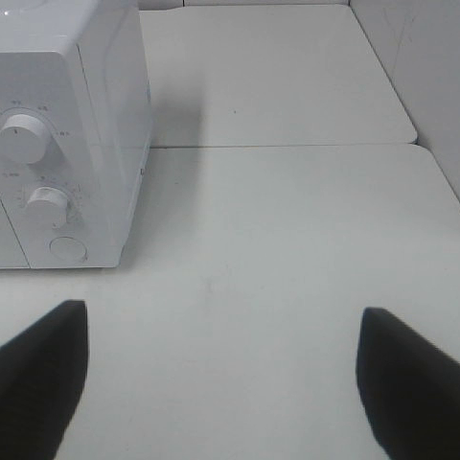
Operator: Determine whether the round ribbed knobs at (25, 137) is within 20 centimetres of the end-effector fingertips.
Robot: No
